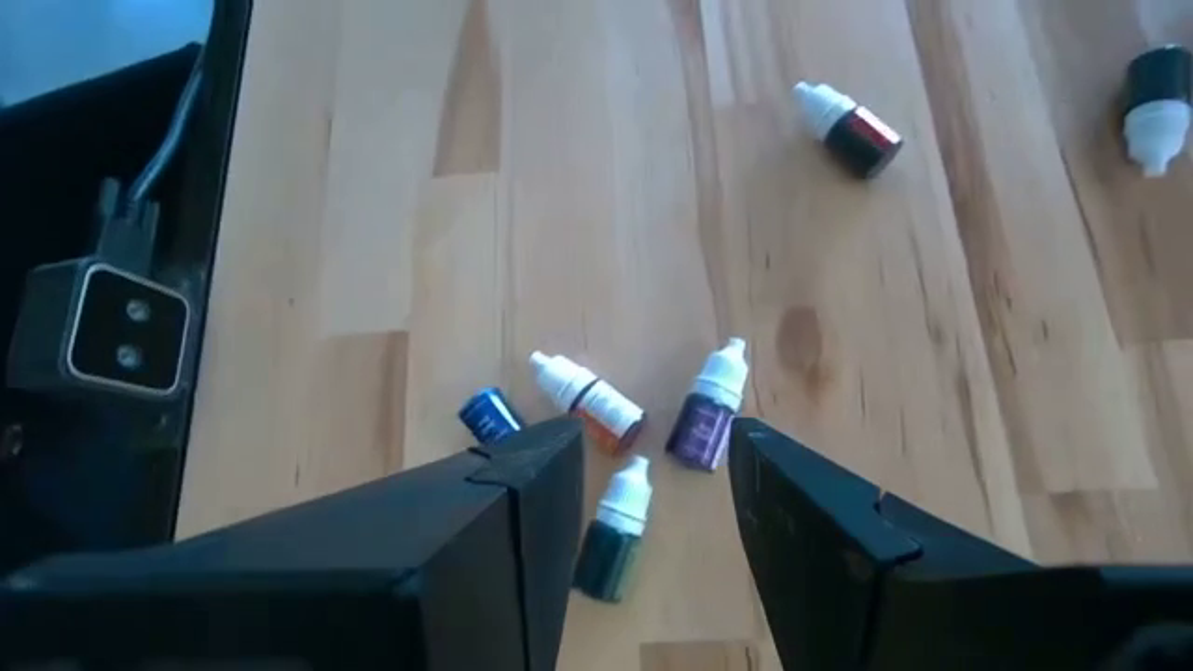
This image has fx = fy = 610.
Operator: I need the width of the vial seen at (698, 440). (in millimeters) Tell me briefly.
Robot: Close to 17 mm.
Operator: longest dimension the vial seen at (698, 440)
(in millimeters) Tell me briefly.
Robot: That's around 50 mm.
Operator: the depth at the vial seen at (698, 440)? (in millimeters) Tell me briefly.
Robot: That's 206 mm.
